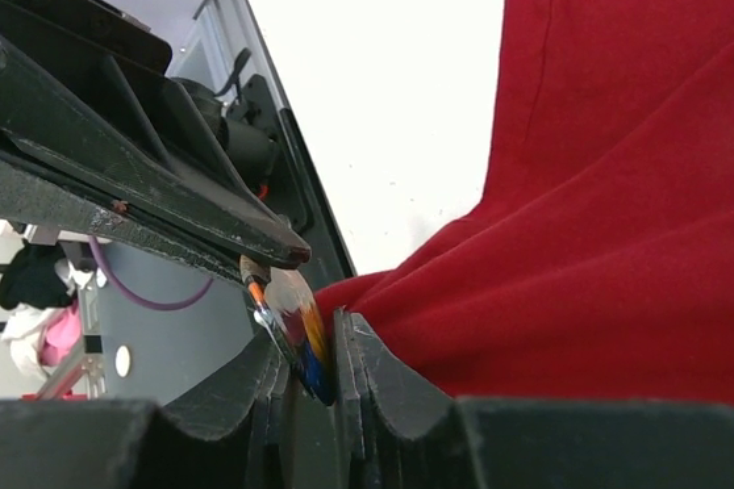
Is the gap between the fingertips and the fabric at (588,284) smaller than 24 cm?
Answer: Yes
